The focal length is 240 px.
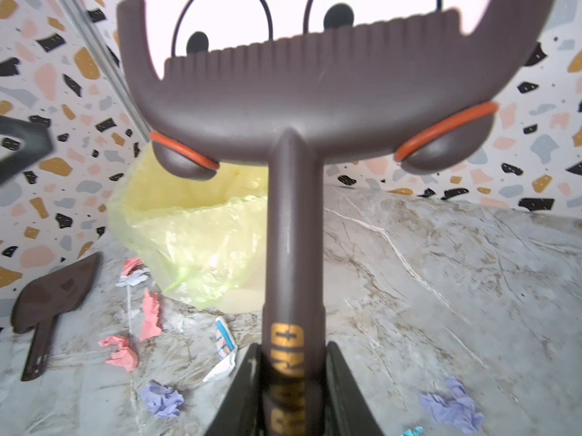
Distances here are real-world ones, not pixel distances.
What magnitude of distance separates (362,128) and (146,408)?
1.636 ft

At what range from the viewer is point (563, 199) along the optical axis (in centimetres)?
48.9

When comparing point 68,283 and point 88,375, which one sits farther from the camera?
point 68,283

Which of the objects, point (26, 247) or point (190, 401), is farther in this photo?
point (26, 247)

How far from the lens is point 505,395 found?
329 mm

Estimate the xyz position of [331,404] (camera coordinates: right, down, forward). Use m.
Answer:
(0.011, 0.045, 0.064)

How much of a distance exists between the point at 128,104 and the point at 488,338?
972 mm

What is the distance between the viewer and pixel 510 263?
1.455ft

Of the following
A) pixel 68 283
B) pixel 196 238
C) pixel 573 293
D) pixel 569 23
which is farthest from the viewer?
pixel 68 283

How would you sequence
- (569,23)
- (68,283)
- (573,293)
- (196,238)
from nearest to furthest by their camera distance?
(196,238) → (569,23) → (573,293) → (68,283)

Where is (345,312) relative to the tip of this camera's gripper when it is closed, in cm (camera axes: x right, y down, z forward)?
(9.6, 10.6, 33.7)

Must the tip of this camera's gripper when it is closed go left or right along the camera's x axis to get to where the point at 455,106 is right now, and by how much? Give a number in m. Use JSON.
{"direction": "right", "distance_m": 0.050}

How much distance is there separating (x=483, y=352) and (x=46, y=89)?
990 millimetres

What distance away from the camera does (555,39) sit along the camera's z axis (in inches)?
13.75

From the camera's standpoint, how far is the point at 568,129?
41.2 cm

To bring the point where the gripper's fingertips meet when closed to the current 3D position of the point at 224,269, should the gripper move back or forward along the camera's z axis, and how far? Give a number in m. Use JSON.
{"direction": "forward", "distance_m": 0.163}

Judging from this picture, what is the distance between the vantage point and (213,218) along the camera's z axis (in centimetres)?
25.0

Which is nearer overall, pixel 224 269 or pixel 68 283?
pixel 224 269

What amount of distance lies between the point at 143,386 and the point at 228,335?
0.151 meters

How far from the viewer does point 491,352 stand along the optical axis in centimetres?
36.2

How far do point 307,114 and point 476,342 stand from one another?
17.93 inches

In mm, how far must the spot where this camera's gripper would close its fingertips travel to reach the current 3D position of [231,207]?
175

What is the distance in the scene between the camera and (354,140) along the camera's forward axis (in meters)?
0.079

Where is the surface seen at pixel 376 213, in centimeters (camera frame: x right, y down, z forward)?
(19.9, -1.0, 56.8)

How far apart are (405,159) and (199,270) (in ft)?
0.755

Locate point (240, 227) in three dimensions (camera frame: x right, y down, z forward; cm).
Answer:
(-5.2, 0.9, 25.4)

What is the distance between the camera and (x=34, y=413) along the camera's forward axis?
40.5 cm
